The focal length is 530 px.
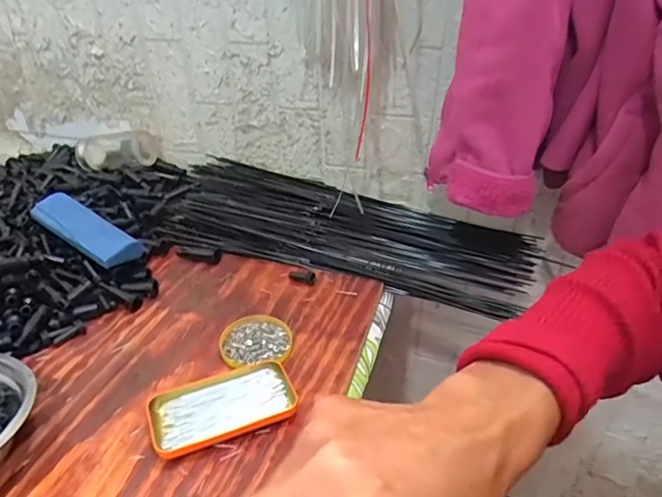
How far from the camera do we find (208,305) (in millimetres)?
708

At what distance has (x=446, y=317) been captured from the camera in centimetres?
105.5

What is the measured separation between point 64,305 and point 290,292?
0.286m

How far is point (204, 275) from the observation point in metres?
0.764

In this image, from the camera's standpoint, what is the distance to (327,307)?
703 mm

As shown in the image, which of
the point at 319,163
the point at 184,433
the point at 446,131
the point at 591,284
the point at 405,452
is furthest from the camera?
the point at 319,163

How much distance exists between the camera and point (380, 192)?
0.925 m

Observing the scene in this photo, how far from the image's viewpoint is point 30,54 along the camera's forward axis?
1.002 meters

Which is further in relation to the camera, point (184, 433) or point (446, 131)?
point (446, 131)

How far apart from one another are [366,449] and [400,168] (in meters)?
0.705

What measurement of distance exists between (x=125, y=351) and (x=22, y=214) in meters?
0.303

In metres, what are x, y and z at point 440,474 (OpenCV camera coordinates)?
(0.045, 0.092, 0.216)

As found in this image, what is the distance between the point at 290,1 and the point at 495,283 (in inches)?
20.08

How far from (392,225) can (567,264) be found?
0.967 ft

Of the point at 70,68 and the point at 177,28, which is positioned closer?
the point at 177,28

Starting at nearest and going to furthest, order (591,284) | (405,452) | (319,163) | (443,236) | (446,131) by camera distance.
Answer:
(405,452) < (591,284) < (446,131) < (443,236) < (319,163)

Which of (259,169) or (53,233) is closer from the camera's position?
(53,233)

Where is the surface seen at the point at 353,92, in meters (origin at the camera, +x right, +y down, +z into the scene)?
(0.033, -0.230, 0.777)

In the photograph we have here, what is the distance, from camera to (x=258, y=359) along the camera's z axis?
611 mm

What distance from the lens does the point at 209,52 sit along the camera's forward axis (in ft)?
2.912

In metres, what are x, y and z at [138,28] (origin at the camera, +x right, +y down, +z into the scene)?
(-0.329, -0.376, 0.904)

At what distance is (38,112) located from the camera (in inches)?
42.42

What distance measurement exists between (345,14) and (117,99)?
517mm
